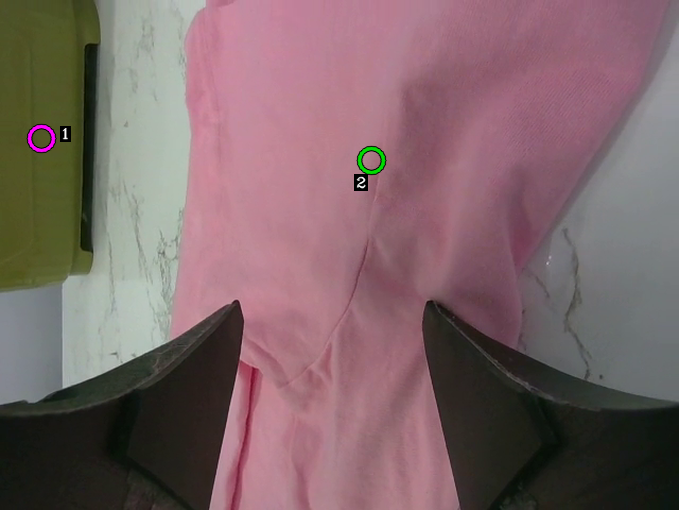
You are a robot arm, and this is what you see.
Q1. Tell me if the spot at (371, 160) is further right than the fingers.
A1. Yes.

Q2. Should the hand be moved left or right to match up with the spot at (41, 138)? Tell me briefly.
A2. From what I can see, left.

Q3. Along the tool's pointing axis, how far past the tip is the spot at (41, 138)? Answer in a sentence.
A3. It's 29 centimetres.

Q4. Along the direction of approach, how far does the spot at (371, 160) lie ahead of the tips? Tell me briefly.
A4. 5 centimetres forward.

